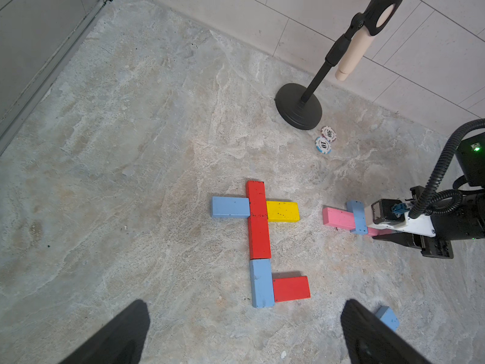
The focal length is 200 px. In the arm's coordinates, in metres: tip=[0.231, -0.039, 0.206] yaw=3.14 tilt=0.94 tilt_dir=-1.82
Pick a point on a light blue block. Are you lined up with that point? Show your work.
Light blue block: at (356, 217)
Where the gripper would land, going straight down: (197, 295)
Offset right in the picture ≈ 0.285 m
Offset up in the picture ≈ 0.122 m
Picture right, in the arm's axes = (cos(yaw), sin(yaw)) = (cos(3.14), sin(3.14)) = (-1.000, 0.002)
Picture up, in the arm's axes = (-sin(yaw), cos(yaw)) = (-0.002, -1.000)
Move = offset right × picture right + offset up × picture up = 0.285 × (-1.000, 0.002) + 0.122 × (-0.002, -1.000) = (-0.285, -0.121) m
Goal = tip + move = (0.231, -0.039) + (-0.285, -0.121) = (-0.054, -0.160) m
Length of the move = √((-0.285)² + (-0.121)²) = 0.310 m
Lined up (within 0.02 m)? 0.310 ≥ 0.02, so no
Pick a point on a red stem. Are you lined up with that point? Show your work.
Red stem: at (257, 220)
Where the gripper would land, going straight down: (197, 295)
Offset right in the picture ≈ 0.082 m
Offset up in the picture ≈ 0.099 m
Picture right, in the arm's axes = (cos(yaw), sin(yaw)) = (cos(3.14), sin(3.14)) = (-1.000, 0.002)
Picture up, in the arm's axes = (-sin(yaw), cos(yaw)) = (-0.002, -1.000)
Move = offset right × picture right + offset up × picture up = 0.082 × (-1.000, 0.002) + 0.099 × (-0.002, -1.000) = (-0.082, -0.099) m
Goal = tip + move = (0.231, -0.039) + (-0.082, -0.099) = (0.149, -0.138) m
Length of the move = √((-0.082)² + (-0.099)²) = 0.129 m
Lined up (within 0.02 m)? 0.129 ≥ 0.02, so no
